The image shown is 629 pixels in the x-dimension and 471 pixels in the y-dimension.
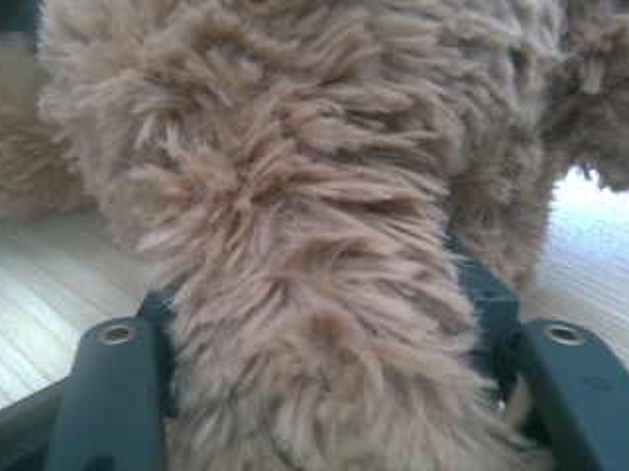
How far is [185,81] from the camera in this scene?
0.070 metres

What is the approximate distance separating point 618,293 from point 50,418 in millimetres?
168

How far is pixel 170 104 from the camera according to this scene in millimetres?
71

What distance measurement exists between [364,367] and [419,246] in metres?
0.020

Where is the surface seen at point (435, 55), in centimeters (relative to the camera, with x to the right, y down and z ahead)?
(2.0, -2.9, 7.2)

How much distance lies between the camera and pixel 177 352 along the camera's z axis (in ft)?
0.219

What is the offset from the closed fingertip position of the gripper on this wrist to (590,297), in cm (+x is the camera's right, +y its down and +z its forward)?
(9.3, 1.4, 3.7)

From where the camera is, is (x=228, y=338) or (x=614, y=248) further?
(x=614, y=248)

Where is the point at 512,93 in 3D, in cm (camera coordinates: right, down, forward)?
(3.5, -2.5, 7.8)

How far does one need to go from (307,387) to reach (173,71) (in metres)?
0.055

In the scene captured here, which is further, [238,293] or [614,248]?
[614,248]

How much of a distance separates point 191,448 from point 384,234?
45mm

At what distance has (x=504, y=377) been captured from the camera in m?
0.077

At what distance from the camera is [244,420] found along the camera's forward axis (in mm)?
63

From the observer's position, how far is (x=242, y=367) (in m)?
0.063

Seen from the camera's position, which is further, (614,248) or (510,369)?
(614,248)

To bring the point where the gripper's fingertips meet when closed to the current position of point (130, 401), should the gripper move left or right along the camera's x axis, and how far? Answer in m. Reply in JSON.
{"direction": "left", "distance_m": 0.023}

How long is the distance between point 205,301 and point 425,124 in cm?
4.6

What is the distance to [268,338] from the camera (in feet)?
0.206

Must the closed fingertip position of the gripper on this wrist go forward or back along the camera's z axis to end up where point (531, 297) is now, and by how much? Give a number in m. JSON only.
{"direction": "forward", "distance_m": 0.031}

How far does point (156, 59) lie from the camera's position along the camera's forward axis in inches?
2.74

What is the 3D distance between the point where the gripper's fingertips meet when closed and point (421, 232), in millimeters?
48

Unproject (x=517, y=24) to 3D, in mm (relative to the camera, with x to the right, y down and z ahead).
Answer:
(35, -37, 78)

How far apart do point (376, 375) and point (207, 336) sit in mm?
26

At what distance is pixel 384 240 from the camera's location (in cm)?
6.7
